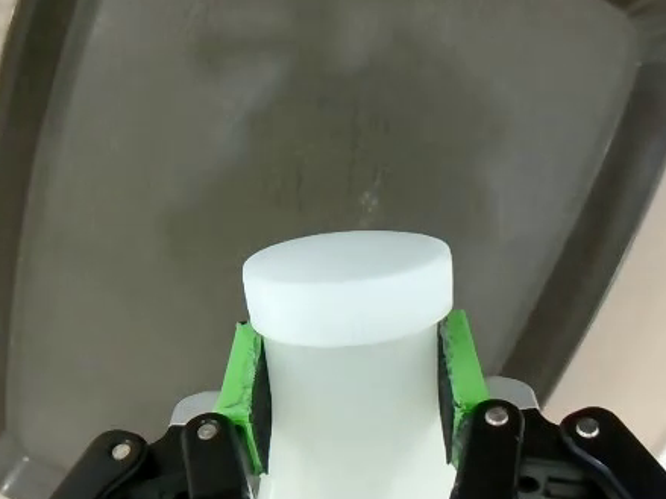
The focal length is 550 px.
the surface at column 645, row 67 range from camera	22 centimetres
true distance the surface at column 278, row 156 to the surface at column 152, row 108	6 centimetres
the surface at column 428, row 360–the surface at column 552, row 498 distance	5 centimetres
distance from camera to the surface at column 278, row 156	23 centimetres
